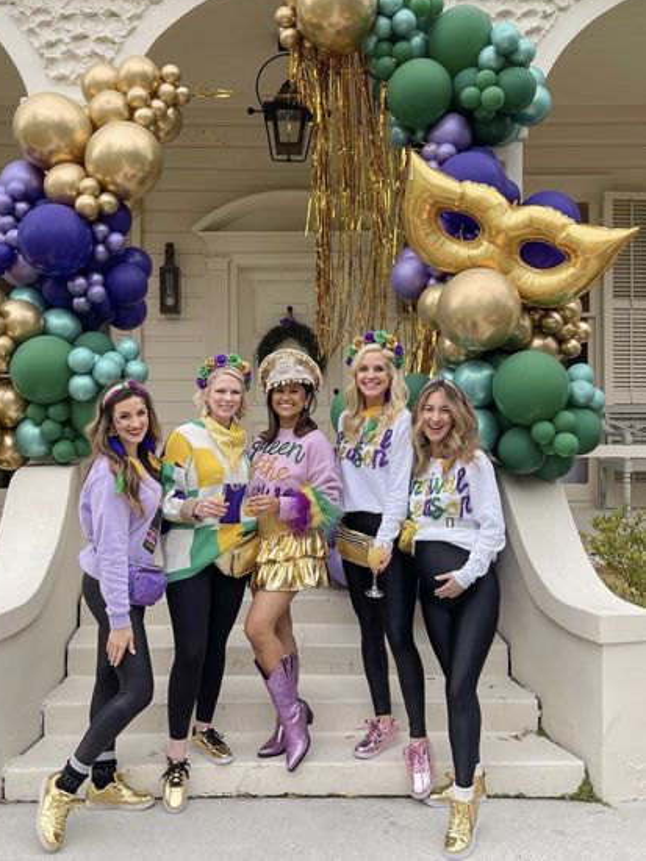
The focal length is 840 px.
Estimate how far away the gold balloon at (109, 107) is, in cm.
399.0
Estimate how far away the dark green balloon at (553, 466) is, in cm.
379.7
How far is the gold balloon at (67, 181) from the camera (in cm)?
385.5
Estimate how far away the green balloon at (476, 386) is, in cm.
371.1
